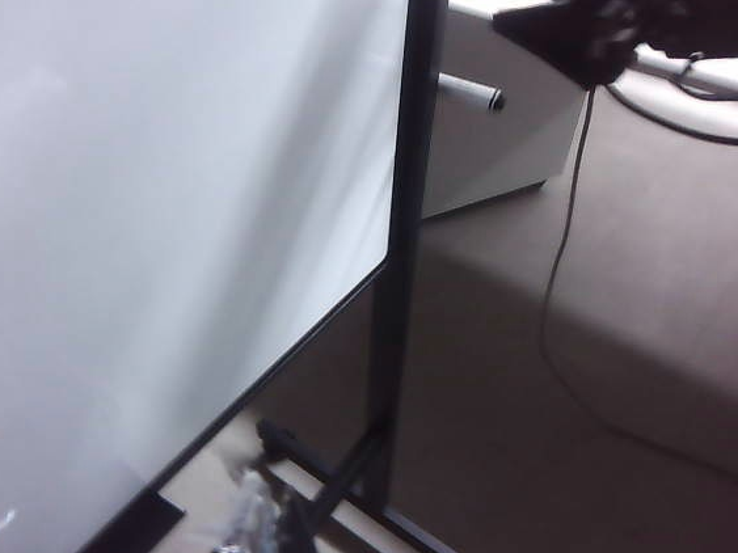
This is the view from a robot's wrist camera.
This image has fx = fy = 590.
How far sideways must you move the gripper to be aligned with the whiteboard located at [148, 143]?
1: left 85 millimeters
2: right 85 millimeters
1: left 85 millimeters
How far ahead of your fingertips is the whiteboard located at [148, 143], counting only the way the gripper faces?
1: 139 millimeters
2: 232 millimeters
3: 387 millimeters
2: 232 millimeters
